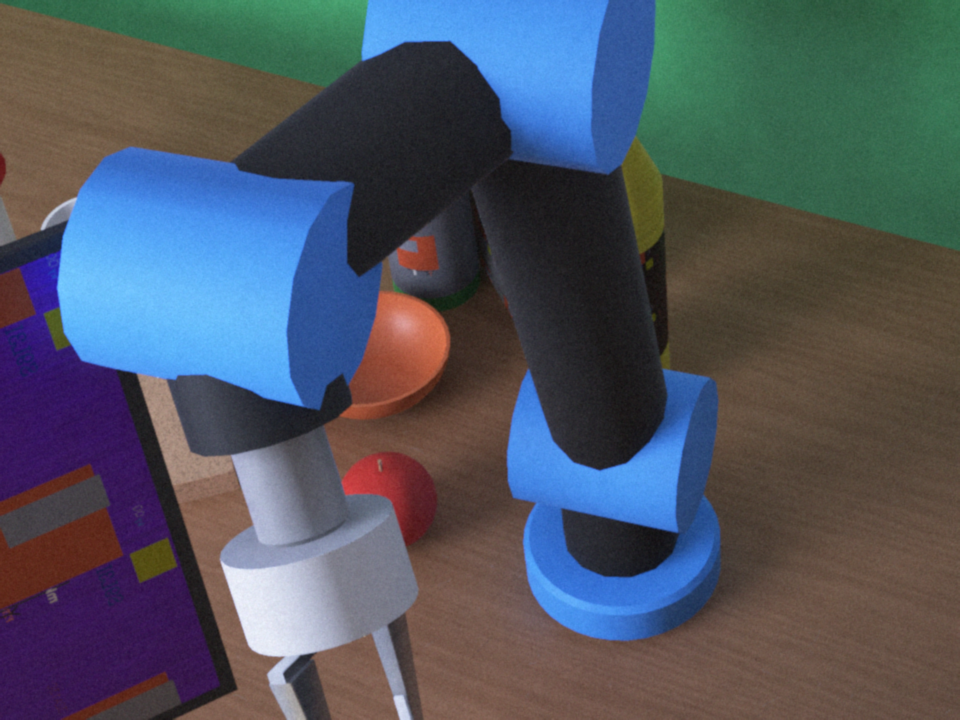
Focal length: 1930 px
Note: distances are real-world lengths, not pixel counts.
distance from the point at (531, 588) to the point at (439, 345) is roughly 0.23 metres
The point at (408, 534) appears at a camera distance of 1.31 metres.
From the look of it, the point at (531, 588) is 1.30 metres from the camera.
